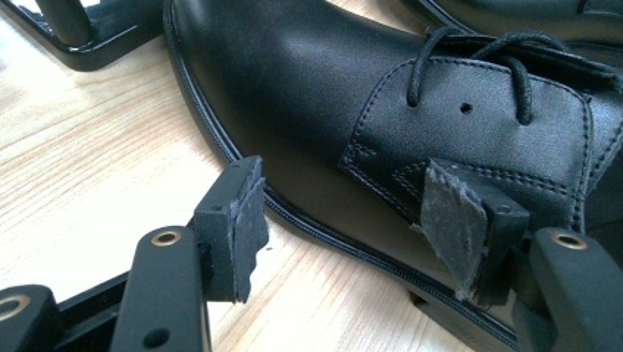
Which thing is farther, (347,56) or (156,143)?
(156,143)

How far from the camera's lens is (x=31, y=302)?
0.05 meters

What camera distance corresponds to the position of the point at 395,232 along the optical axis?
0.358 feet

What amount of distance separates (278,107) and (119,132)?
8.7 centimetres

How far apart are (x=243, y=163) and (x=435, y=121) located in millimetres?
64

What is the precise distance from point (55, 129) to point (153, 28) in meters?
0.08

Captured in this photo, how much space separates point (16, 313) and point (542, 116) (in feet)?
0.43

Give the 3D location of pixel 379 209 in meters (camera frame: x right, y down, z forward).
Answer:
(0.024, 0.011, 0.108)

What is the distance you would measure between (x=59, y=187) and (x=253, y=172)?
0.352 ft

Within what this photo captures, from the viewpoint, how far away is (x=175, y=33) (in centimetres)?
15.8

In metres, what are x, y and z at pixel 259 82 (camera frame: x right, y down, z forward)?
(-0.021, -0.039, 0.134)

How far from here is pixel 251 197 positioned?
90mm

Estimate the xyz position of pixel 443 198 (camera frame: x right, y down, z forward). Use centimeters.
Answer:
(3.5, 0.6, 8.4)

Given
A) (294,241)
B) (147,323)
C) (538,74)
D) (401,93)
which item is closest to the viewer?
(147,323)

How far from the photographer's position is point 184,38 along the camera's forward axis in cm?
15.3

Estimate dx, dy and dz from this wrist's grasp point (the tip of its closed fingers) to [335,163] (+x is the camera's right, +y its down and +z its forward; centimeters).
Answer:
(-0.1, -1.1, 1.1)

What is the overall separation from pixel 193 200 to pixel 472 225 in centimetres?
12.4

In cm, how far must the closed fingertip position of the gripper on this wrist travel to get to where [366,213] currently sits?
1.4

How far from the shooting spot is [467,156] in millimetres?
88

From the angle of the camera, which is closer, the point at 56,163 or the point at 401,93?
the point at 401,93

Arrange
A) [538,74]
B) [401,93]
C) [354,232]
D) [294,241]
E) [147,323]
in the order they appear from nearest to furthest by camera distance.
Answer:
1. [147,323]
2. [538,74]
3. [401,93]
4. [354,232]
5. [294,241]

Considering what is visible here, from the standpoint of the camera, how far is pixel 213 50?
0.471 feet

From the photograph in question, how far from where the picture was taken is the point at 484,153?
8.8 cm

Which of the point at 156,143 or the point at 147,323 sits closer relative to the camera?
the point at 147,323

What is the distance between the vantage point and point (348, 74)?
110 millimetres

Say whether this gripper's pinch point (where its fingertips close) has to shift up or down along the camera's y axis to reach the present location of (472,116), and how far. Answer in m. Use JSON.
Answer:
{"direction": "up", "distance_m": 0.026}

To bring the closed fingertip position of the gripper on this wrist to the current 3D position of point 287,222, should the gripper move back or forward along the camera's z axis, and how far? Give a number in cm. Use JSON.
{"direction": "forward", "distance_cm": 4.3}
